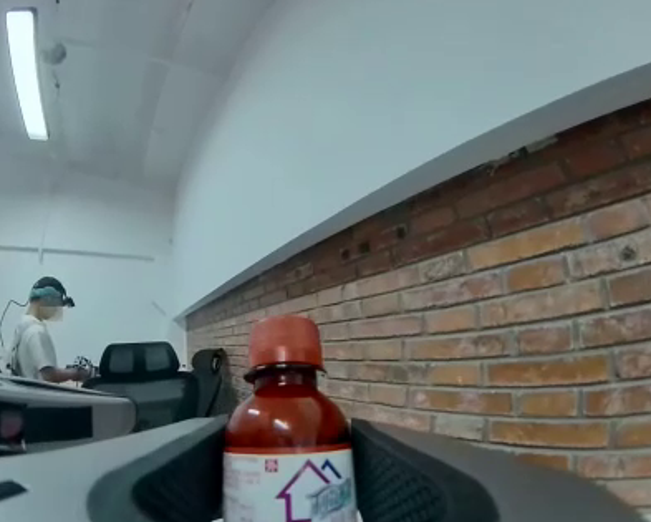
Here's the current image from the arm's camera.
Does point column 158, row 116 or the small bottle located at column 289, row 512 sit farther from the camera?

point column 158, row 116

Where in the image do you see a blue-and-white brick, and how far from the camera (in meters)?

not in view

between point column 479, row 347 and point column 65, row 330 which is further from camera

point column 65, row 330

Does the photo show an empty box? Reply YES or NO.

NO

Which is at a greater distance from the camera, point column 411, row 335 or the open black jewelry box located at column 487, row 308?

not in view

